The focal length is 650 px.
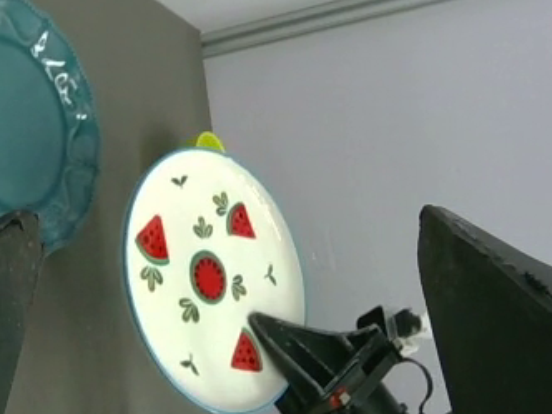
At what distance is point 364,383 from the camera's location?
53.5 centimetres

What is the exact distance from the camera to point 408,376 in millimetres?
859

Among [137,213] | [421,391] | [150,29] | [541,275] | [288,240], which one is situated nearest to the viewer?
[541,275]

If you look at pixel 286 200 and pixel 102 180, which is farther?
pixel 286 200

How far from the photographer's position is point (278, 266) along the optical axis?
577 mm

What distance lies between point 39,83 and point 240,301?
0.245 meters

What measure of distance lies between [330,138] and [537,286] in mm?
813

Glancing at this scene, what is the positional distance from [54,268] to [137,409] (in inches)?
6.97

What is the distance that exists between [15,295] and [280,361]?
41.2cm

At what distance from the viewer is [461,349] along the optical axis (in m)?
0.127

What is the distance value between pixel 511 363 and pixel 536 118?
0.796 meters

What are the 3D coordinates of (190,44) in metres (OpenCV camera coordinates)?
(-0.120, -0.227, 0.885)

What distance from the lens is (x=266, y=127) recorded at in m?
0.930

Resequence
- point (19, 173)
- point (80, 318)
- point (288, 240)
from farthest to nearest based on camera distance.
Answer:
point (288, 240), point (80, 318), point (19, 173)

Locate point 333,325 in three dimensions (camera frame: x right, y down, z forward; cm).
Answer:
(7.4, 15.5, 89.5)

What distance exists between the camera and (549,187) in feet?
2.715

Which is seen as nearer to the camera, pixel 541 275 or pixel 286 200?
pixel 541 275

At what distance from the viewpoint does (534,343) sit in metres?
0.097

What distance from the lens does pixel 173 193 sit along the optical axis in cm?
49.4

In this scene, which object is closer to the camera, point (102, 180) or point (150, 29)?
point (102, 180)

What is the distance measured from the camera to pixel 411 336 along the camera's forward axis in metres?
0.617

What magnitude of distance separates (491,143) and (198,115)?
382 millimetres

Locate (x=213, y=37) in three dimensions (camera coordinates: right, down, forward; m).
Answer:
(-0.093, -0.251, 0.941)
